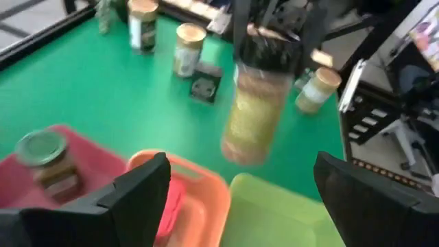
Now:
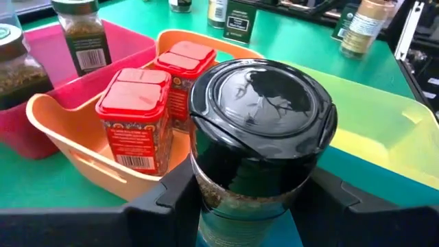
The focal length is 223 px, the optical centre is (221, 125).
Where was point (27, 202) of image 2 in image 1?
out of view
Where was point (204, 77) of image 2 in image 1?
moved
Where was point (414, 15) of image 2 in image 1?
[357, 71]
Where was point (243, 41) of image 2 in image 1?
[207, 101]
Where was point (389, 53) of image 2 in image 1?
[335, 103]
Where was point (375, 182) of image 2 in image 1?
out of view
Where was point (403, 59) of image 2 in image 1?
[345, 110]
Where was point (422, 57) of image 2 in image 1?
[360, 101]
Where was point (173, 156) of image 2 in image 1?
out of view
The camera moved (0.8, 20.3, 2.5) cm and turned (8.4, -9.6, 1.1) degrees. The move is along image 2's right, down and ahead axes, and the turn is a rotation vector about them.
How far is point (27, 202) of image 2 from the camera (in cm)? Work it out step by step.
Match in image 1: out of view, so can't triangulate
Estimated depth: about 18.7 cm
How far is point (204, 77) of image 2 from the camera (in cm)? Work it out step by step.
Match in image 1: it moved, so can't triangulate
Estimated depth: about 7.2 cm
